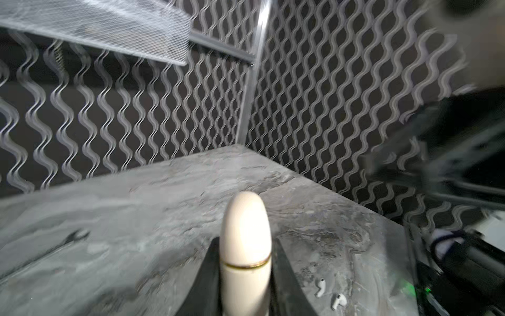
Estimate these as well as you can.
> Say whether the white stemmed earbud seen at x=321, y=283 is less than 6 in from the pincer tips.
no
